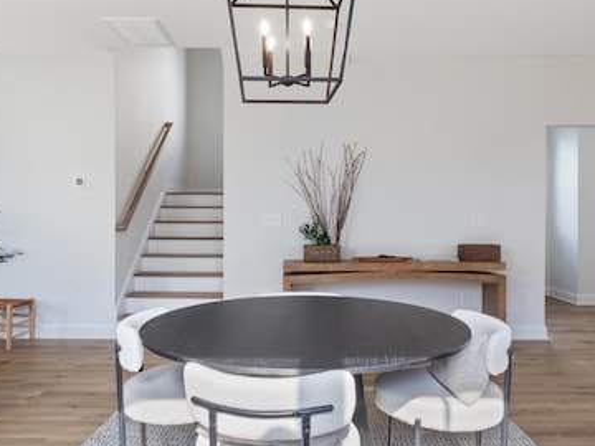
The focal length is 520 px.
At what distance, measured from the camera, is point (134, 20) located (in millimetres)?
4001

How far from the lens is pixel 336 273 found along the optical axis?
4.42m

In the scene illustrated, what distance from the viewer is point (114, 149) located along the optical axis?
4899 mm

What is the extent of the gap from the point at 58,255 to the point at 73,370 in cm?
141

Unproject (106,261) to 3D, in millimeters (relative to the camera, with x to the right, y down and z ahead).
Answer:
(-1768, 361, 4882)

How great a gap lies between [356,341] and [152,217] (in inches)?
192

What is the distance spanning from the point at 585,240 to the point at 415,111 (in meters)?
3.48

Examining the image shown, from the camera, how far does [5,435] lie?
2770 millimetres

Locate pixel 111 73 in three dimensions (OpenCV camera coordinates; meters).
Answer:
(-1.72, -1.39, 4.87)

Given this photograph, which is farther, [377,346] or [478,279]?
[478,279]

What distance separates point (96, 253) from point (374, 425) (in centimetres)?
317

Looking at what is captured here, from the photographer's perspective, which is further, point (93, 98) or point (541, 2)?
point (93, 98)

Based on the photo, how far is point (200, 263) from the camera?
561 cm

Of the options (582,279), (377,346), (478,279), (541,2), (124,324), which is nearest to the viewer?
(377,346)

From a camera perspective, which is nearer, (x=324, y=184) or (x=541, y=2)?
(x=541, y=2)

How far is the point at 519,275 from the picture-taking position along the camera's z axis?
4830 mm

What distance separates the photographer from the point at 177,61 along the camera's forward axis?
7738 mm

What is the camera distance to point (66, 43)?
4606 mm

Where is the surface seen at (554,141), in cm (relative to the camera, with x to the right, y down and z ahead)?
(357, -113, 719)

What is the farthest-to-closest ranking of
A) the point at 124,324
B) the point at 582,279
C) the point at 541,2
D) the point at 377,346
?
the point at 582,279, the point at 541,2, the point at 124,324, the point at 377,346

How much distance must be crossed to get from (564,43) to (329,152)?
86.9 inches

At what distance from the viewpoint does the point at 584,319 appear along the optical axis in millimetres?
5727

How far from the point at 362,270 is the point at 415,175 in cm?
110
